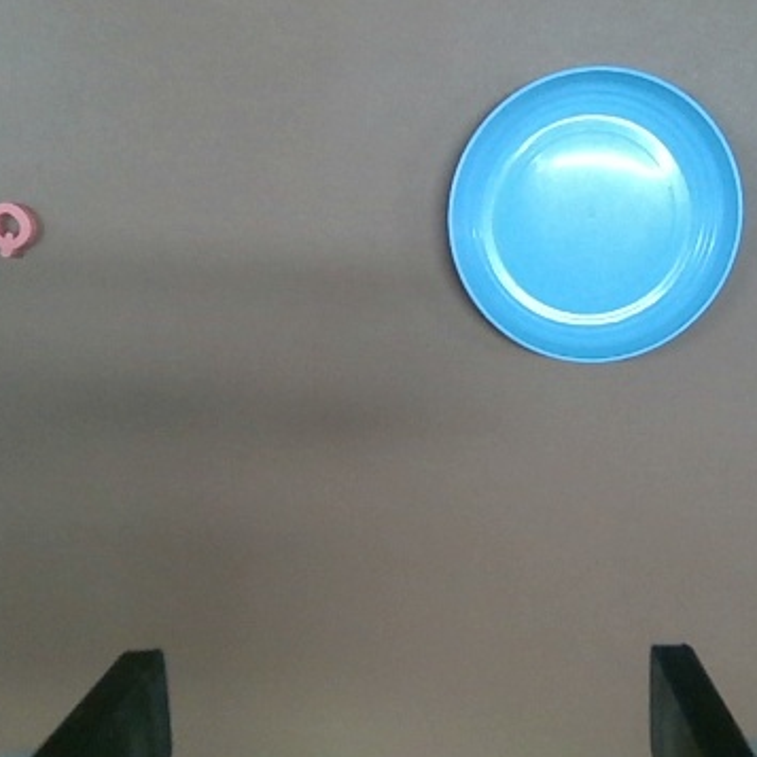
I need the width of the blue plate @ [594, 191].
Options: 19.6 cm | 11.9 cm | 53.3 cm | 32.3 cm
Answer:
19.6 cm
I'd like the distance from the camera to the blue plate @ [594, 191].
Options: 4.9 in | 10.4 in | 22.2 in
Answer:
22.2 in
